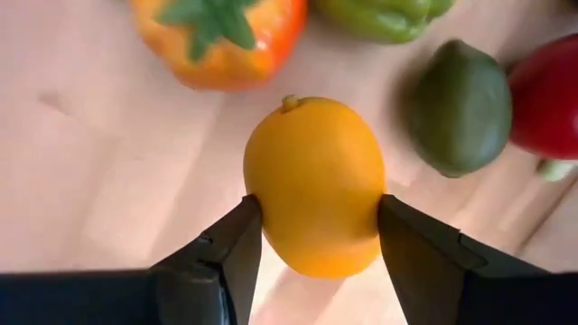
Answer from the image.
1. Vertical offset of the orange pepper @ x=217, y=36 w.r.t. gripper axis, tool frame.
Up: 6.2 cm
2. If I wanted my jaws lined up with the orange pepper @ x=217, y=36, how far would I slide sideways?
Left: 3.9 cm
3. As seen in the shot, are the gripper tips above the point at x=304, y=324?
Yes
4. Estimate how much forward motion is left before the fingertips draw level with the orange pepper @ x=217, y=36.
3.0 cm
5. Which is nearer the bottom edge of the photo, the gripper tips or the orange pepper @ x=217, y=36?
The gripper tips
